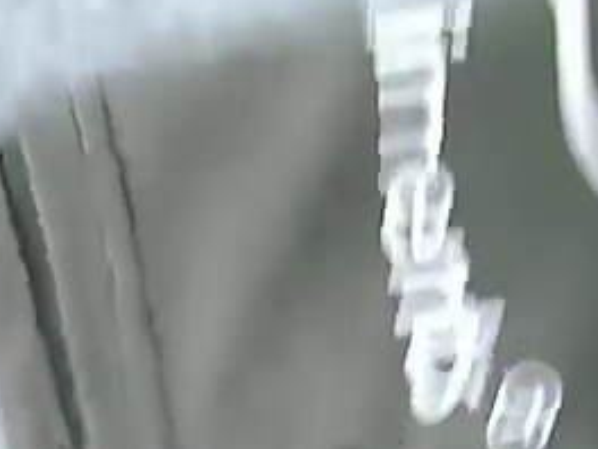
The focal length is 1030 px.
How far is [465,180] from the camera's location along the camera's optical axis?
8.46 inches

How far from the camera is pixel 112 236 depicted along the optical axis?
0.675ft

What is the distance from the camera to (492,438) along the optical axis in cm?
21.8

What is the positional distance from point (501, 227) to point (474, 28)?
0.04m

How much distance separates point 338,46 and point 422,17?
0.02 m

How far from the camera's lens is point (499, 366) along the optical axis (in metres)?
0.22

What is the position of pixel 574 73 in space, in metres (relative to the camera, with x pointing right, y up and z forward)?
(0.052, 0.029, 0.216)

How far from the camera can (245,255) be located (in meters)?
0.21

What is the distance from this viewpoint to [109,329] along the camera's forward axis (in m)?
0.21

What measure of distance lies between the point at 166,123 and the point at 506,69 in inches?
2.62

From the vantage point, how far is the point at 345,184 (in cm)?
21.2

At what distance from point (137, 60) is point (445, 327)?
82mm

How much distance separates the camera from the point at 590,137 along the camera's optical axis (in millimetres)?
218

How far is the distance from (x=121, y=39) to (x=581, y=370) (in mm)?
114

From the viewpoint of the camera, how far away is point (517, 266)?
0.713ft

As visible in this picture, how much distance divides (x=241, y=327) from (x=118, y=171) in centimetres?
4.0

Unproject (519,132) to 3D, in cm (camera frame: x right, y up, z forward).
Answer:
(4.2, 1.7, 21.6)

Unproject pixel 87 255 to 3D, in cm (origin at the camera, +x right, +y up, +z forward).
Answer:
(-4.2, -0.6, 20.5)
